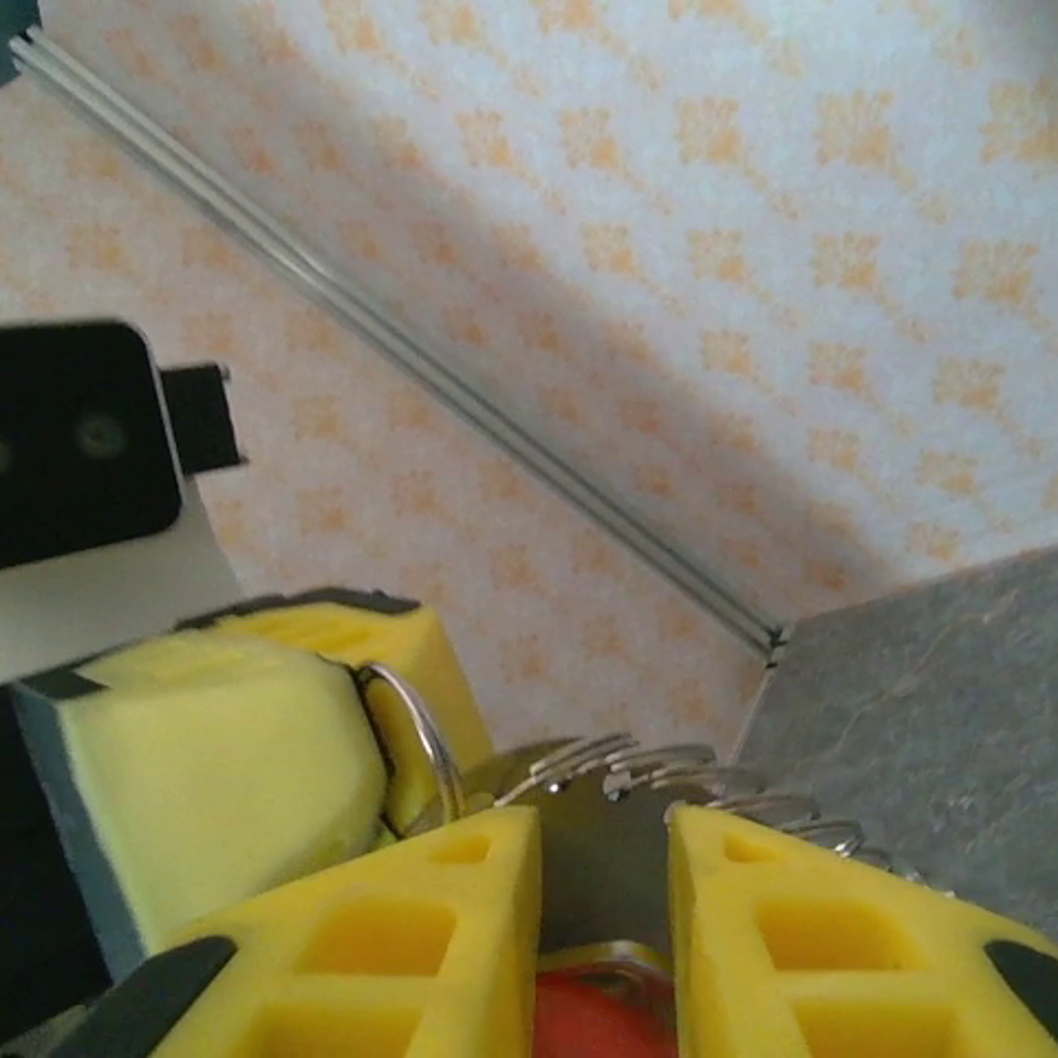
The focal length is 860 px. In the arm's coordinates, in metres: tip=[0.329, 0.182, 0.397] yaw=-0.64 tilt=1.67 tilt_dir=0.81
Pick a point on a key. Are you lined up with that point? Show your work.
Key: at (609, 1026)
Spot straight below the gripper: right of the picture
Error right in the picture ≈ -0.012 m
Error up in the picture ≈ -0.009 m
Picture right, in the arm's axes = (cos(yaw), sin(yaw)) = (cos(-0.64), sin(-0.64)) = (0.802, -0.597)
Picture up, in the arm's axes = (-sin(yaw), cos(yaw)) = (0.597, 0.802)
Move = error right × picture right + error up × picture up = -0.012 × (0.802, -0.597) + (-0.009) × (0.597, 0.802) = (-0.015, 0.000) m
Target = tip + move = (0.329, 0.182) + (-0.015, 0.000) = (0.314, 0.182) m
Distance to move = √((-0.015)² + 0.000²) = 0.015 m
Lined up (within 0.02 m)? 0.015 < 0.02, so yes
